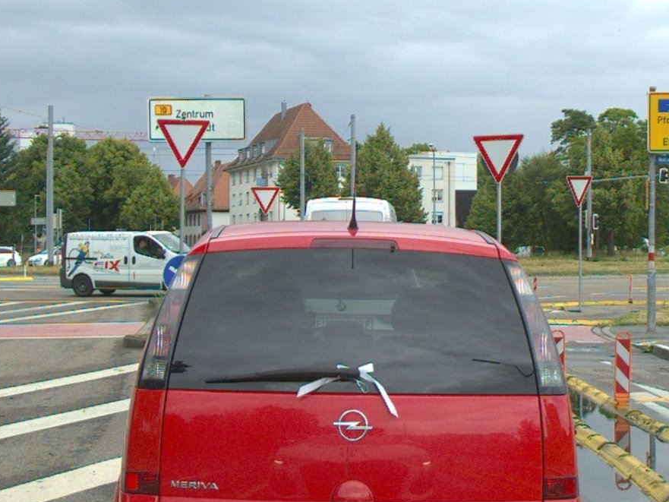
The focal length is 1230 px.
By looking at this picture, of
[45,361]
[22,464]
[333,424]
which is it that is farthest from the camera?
[45,361]

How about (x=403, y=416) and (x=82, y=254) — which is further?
(x=82, y=254)

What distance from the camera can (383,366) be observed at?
398cm

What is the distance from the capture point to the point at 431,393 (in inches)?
155

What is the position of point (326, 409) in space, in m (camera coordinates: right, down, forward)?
(-0.03, 0.48, 3.90)

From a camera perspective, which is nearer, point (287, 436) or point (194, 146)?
point (287, 436)

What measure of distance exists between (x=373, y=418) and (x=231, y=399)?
46cm

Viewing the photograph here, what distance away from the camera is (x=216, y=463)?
393cm

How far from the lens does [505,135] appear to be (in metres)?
19.1

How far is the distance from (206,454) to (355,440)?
1.58 feet

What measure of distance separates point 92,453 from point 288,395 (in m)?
5.68

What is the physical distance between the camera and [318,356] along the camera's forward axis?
13.1 ft

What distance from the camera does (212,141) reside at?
913 inches

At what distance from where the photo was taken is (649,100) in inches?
917

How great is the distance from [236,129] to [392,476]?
19.7 metres

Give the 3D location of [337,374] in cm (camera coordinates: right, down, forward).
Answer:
(1, 37, 387)

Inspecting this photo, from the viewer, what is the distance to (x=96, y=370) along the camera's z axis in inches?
614

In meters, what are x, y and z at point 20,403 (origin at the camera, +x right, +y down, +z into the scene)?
(-3.18, 1.47, 12.50)

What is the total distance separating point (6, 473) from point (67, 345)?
11670 millimetres

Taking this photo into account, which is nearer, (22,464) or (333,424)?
(333,424)

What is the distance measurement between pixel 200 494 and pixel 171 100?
19681 mm

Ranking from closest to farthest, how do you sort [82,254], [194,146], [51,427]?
[51,427]
[194,146]
[82,254]

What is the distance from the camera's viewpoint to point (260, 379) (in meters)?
3.91
